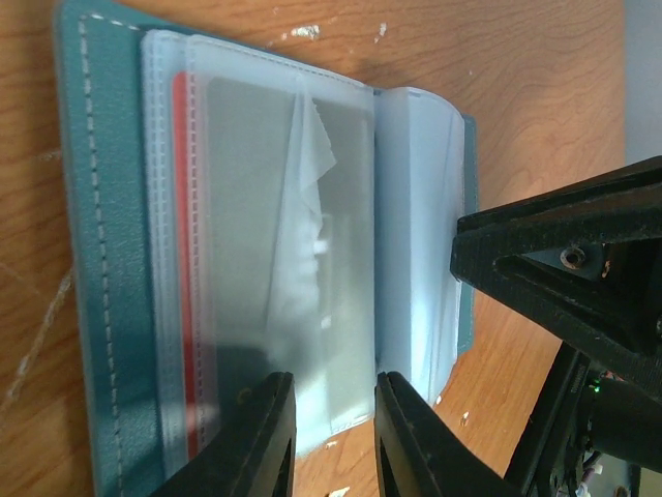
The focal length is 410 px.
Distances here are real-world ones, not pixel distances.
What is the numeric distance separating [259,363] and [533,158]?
21.9cm

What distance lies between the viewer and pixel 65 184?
69 millimetres

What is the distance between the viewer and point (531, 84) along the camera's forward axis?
0.755 ft

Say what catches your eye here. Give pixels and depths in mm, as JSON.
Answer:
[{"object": "grey card", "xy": [310, 259], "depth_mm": 100}]

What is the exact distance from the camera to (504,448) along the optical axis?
241 mm

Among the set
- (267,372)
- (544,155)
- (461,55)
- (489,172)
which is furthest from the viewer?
(544,155)

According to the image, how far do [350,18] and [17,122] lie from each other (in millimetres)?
92

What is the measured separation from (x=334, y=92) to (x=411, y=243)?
50 millimetres

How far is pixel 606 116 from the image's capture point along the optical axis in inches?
14.86

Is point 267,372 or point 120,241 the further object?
point 267,372

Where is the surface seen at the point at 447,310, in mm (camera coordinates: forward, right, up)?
(148, 44, -22)

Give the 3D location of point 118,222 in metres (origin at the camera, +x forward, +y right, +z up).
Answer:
(0.071, -0.037, 0.005)

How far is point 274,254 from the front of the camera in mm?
93

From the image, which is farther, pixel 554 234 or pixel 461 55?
pixel 461 55

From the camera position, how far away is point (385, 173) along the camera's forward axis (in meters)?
0.12

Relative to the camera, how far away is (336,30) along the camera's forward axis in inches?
4.53

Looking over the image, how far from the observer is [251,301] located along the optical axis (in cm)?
8.9

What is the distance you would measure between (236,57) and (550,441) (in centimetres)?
33.7
